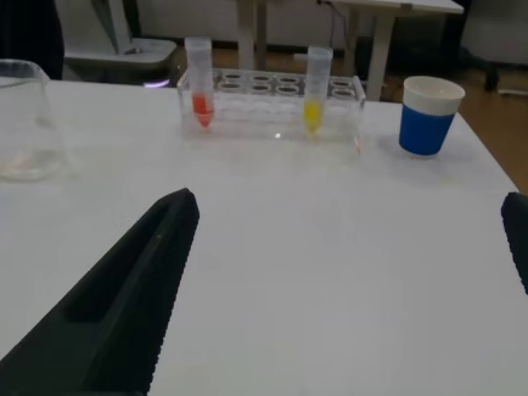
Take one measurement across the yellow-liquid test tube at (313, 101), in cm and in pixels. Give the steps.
Real size ≈ 11.0 cm
Opposite edges: (309, 131), (321, 47)
Apparent size = √((321 − 309)² + (131 − 47)²) = 85 px
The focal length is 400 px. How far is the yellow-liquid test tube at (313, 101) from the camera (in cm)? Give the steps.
Distance = focal length × real size ÷ apparent size = 400 × 11.0 ÷ 85 = 51.8 cm
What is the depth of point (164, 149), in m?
0.508
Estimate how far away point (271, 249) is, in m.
0.384
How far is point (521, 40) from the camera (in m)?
3.374
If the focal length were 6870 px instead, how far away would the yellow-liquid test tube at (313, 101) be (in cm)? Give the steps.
Distance = focal length × real size ÷ apparent size = 6870 × 11.0 ÷ 85 = 889.1 cm
